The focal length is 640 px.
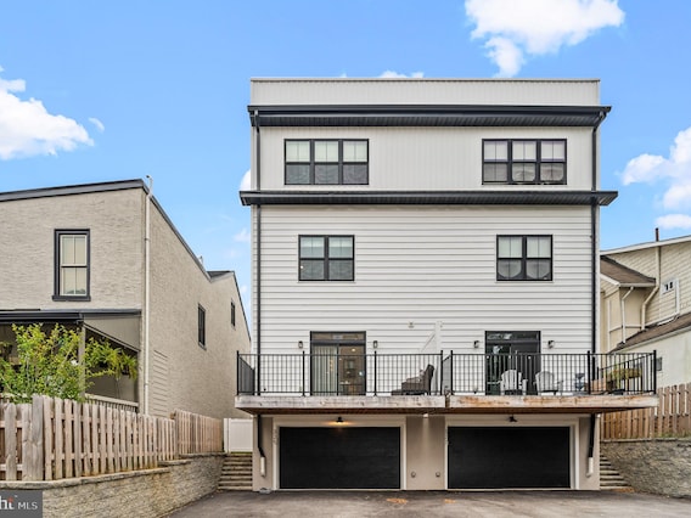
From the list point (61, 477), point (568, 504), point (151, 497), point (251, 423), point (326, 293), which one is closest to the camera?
point (61, 477)

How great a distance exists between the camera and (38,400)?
27.0ft

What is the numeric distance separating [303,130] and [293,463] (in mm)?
9218

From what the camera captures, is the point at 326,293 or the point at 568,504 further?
the point at 326,293

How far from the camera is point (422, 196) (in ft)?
57.0

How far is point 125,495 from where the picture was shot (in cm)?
1030

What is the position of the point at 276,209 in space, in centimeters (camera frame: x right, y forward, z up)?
(-189, 1755, 136)

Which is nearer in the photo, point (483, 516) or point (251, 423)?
point (483, 516)

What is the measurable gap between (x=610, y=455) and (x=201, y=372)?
13.2 metres

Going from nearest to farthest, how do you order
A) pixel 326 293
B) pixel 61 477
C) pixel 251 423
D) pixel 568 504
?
pixel 61 477 → pixel 568 504 → pixel 326 293 → pixel 251 423

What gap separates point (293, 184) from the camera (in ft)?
58.1

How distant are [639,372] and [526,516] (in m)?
4.84

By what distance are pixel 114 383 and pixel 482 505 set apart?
906 cm

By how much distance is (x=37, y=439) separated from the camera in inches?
319

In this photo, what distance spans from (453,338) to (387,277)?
2.42m

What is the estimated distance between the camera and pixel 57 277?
49.2ft

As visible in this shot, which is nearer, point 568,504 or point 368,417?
point 568,504

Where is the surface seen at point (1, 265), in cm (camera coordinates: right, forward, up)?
(-802, 1490, -16)

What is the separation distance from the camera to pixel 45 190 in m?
15.2

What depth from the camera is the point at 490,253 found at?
691 inches

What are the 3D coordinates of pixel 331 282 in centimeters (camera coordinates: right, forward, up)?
(-38, 1735, -65)

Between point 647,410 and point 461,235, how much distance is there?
22.0 ft

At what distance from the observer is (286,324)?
1719 centimetres
